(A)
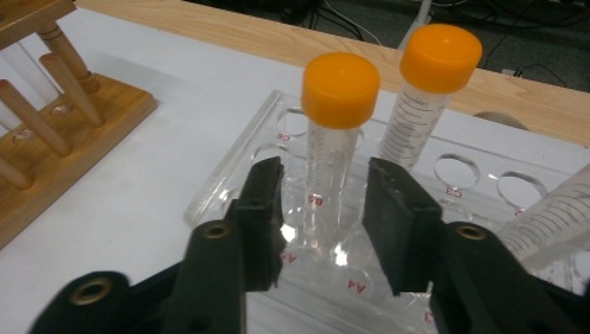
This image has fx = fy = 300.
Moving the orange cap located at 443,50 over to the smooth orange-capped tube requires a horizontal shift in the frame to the left.
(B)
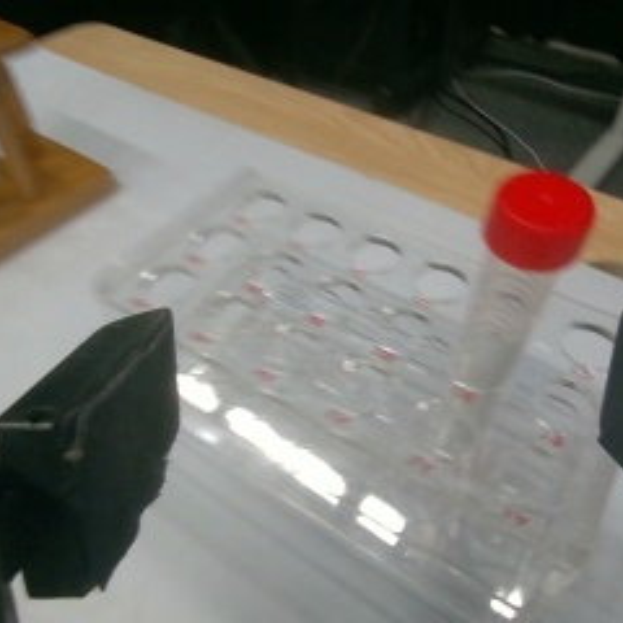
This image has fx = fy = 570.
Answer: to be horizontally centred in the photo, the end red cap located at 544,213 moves left.
